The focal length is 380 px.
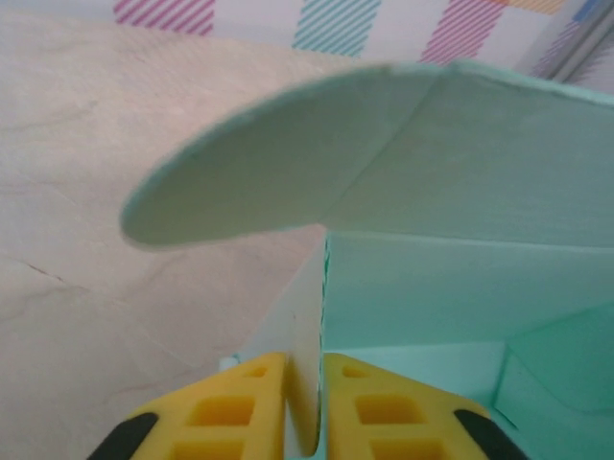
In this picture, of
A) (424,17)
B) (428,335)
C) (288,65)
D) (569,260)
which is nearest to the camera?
(569,260)

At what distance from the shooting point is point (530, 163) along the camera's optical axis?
0.237 ft

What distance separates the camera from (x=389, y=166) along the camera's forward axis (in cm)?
6.8

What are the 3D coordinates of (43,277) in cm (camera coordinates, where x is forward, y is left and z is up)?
(17.9, 12.4, -2.2)

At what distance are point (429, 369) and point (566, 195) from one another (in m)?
0.125

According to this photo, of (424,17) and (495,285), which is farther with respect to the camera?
(424,17)

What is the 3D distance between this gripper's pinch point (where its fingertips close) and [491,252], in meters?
0.065

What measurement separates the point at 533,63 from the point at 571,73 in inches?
2.25

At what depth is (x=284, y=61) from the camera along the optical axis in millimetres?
375

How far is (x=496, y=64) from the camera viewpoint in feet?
1.721

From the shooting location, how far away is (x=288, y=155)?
0.200 ft

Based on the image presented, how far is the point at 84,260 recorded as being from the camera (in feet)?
0.625

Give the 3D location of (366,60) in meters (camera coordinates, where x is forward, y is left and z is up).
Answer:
(0.448, -0.078, 0.204)

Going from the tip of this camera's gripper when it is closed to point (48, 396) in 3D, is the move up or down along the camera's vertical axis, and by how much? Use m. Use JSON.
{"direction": "down", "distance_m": 0.032}

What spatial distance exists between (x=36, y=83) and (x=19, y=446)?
0.232 meters

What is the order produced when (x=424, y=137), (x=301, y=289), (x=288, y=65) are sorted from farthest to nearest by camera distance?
(x=288, y=65) > (x=301, y=289) > (x=424, y=137)

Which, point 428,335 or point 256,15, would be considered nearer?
point 428,335

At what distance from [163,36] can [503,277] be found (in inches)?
13.69

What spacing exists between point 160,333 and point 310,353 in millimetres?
119

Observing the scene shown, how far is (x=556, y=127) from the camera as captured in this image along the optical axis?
0.064 metres

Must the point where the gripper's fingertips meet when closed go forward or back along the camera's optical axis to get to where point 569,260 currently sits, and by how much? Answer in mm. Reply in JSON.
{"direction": "forward", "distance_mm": 29}

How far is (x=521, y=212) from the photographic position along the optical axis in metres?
0.091

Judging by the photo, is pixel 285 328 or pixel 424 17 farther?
pixel 424 17

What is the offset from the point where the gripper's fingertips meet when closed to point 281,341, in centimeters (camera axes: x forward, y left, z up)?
(1.4, 0.6, 0.4)

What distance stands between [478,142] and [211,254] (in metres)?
0.172

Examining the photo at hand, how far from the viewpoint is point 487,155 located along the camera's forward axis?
6.8 cm

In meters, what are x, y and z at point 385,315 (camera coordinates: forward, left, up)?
(0.141, -0.031, -0.032)
